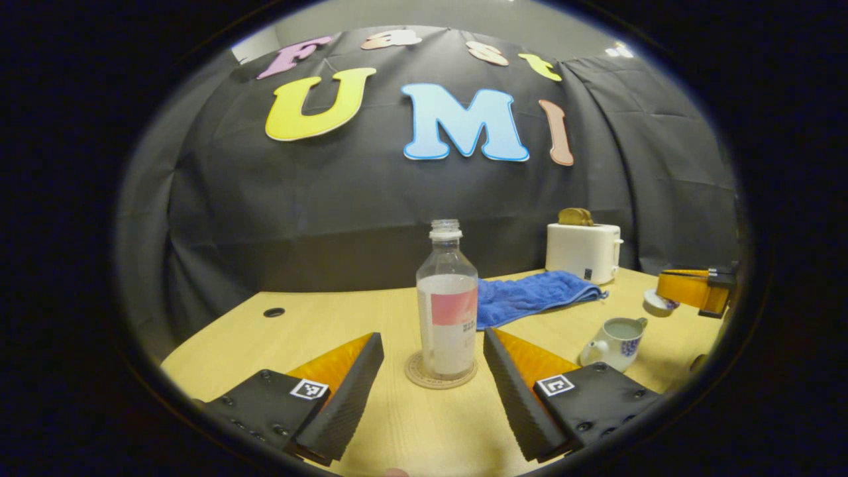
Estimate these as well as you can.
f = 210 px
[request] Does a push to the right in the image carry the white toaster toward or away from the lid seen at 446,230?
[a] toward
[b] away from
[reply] [b] away from
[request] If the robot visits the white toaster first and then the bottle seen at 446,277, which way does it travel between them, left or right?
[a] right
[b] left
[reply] [b] left
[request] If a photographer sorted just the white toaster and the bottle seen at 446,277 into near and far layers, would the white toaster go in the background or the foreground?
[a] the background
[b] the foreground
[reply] [a] the background
